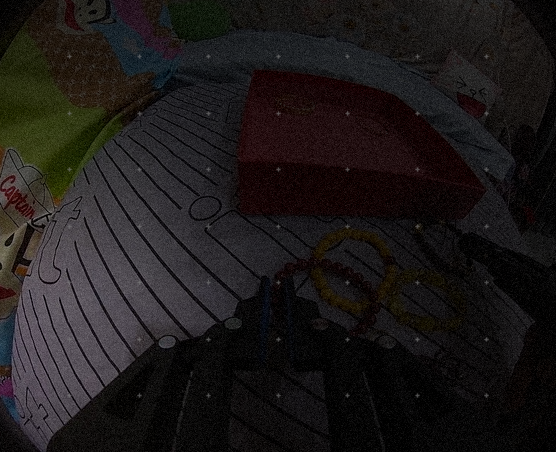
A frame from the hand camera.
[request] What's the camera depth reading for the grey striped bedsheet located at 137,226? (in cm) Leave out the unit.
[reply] 14.3
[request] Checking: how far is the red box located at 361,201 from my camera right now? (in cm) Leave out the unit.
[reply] 15.3
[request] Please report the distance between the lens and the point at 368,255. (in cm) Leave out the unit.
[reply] 14.9
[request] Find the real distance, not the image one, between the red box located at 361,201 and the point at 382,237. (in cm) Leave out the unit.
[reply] 3.6
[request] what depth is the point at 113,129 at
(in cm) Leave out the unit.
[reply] 24.2
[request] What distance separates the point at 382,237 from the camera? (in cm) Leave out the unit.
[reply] 16.0
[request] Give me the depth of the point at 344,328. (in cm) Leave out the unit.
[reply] 7.1
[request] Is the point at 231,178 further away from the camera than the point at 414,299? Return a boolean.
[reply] True
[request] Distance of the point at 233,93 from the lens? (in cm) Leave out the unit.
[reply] 31.0
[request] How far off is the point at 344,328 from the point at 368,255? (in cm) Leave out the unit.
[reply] 9.0
